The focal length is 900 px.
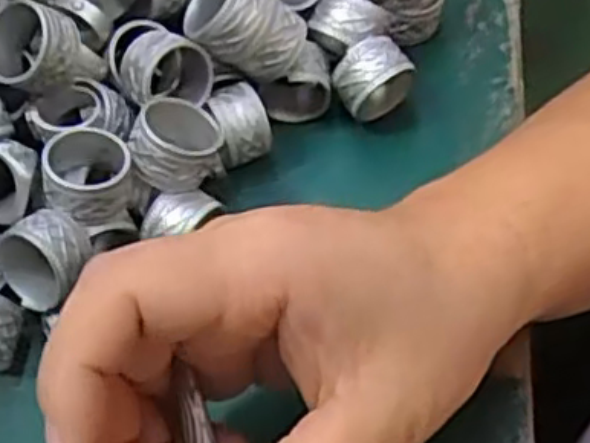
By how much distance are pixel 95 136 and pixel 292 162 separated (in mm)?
76

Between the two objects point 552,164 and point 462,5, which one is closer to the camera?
point 552,164

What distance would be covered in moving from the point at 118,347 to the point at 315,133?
169 mm

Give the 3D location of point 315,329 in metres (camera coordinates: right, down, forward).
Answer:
(0.005, 0.024, 0.201)

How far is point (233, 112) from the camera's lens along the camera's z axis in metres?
0.313

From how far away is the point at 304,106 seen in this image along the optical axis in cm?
34.1

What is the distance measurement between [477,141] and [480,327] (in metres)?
0.131

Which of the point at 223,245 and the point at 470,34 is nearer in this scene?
the point at 223,245

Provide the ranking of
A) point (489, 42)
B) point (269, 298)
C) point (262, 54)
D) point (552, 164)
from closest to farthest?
1. point (269, 298)
2. point (552, 164)
3. point (262, 54)
4. point (489, 42)

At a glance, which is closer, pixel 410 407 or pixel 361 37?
pixel 410 407

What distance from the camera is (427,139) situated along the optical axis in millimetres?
338

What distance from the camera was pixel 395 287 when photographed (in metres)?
0.209

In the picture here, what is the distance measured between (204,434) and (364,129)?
0.153 metres

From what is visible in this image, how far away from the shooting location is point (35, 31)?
0.296 m

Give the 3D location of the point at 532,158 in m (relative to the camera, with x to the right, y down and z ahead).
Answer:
(0.069, -0.018, 0.269)

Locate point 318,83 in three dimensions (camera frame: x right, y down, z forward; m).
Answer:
(0.008, -0.048, 0.321)

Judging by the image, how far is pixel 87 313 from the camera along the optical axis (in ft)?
0.603

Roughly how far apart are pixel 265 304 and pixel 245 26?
0.133 metres

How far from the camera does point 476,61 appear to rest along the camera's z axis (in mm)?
355

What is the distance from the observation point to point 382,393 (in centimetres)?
20.6

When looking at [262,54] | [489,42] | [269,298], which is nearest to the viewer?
[269,298]

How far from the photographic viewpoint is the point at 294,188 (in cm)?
32.8

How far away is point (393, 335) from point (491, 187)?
6.8 centimetres
